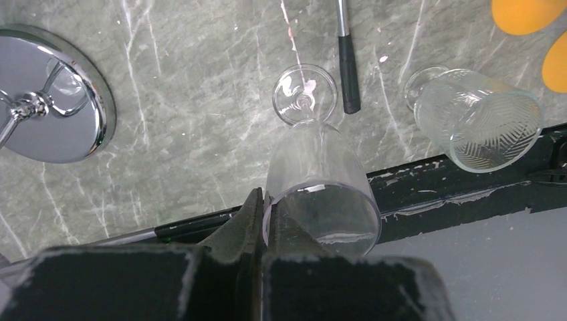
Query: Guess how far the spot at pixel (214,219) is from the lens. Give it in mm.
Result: I'd say 399 millimeters.
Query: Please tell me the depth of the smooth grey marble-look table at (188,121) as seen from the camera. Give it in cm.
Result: I'd say 32.8 centimeters.
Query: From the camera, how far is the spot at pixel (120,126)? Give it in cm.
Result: Its depth is about 33.0 centimeters.
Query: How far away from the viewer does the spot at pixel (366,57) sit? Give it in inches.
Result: It's about 11.6 inches away.
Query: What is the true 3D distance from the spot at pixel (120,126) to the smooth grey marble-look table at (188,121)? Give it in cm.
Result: roughly 8.0 centimeters
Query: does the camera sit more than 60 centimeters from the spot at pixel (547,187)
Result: No
